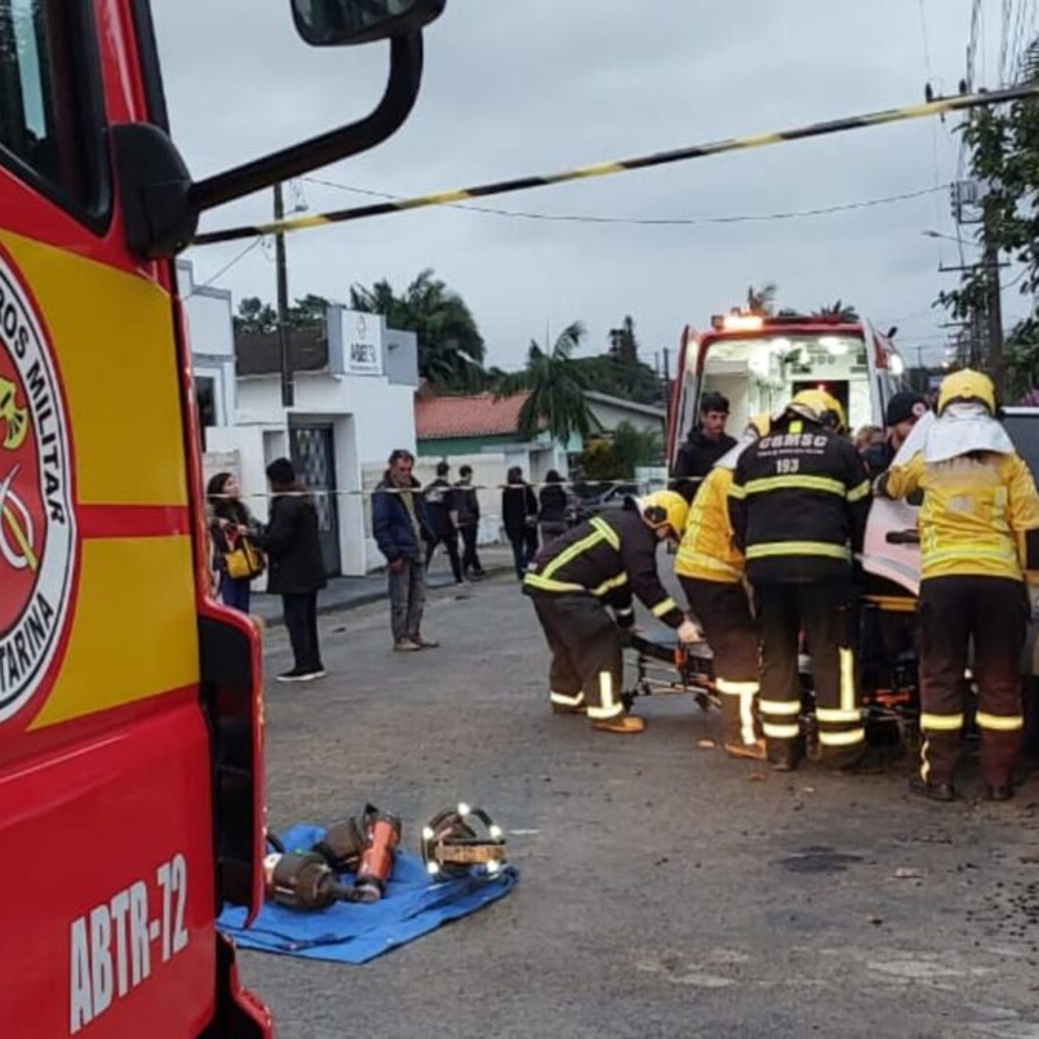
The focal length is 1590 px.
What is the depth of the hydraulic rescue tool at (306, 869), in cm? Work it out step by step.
Edge pixels: (264, 889), (349, 889)
Actual size across the view ≈ 28.8 cm
Size in the image = 349 - 264 = 85 px
Distance = focal length × actual size / size in the image = 1590 × 28.8 / 85 = 538.7 cm
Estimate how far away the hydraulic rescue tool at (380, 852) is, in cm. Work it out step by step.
Edge pixels: (382, 810), (372, 901)
Actual size across the view ≈ 32.8 cm
Size in the image = √((382 - 372)² + (901 - 810)²) = 92 px
Distance = focal length × actual size / size in the image = 1590 × 32.8 / 92 = 566.9 cm
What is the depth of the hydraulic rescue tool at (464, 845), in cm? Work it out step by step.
Edge pixels: (420, 840), (506, 840)
Actual size across the view ≈ 30.7 cm
Size in the image = 506 - 420 = 86 px
Distance = focal length × actual size / size in the image = 1590 × 30.7 / 86 = 567.6 cm
